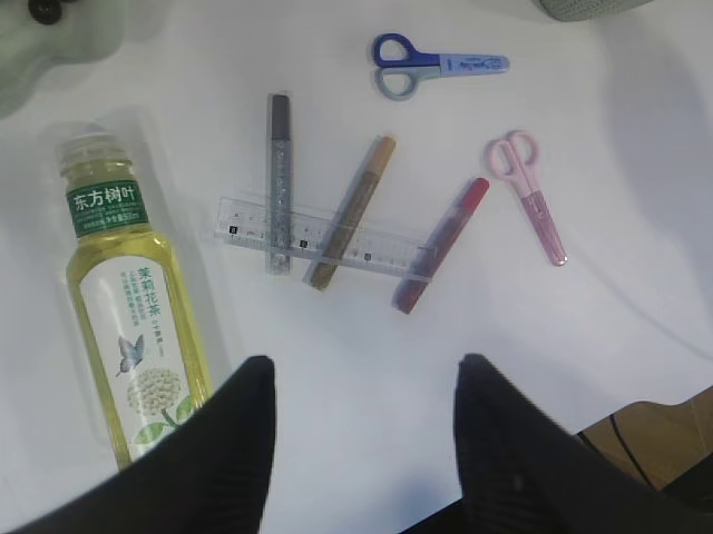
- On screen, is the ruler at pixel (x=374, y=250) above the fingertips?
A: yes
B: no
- A
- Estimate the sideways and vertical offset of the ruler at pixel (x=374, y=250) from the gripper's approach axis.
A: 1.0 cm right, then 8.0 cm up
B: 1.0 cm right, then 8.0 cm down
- B
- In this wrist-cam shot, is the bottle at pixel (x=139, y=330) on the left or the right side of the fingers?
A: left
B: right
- A
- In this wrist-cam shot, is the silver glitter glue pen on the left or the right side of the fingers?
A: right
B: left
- B
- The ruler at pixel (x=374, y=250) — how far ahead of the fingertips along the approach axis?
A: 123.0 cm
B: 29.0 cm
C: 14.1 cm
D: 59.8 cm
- B
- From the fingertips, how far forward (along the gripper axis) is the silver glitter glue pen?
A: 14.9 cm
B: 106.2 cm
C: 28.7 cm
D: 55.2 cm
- C
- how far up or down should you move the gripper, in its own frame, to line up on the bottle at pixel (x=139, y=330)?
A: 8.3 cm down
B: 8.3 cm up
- A
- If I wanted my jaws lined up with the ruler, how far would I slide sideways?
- 1.0 cm right
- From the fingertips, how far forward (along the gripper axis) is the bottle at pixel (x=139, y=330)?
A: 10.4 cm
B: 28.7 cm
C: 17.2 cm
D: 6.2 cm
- C
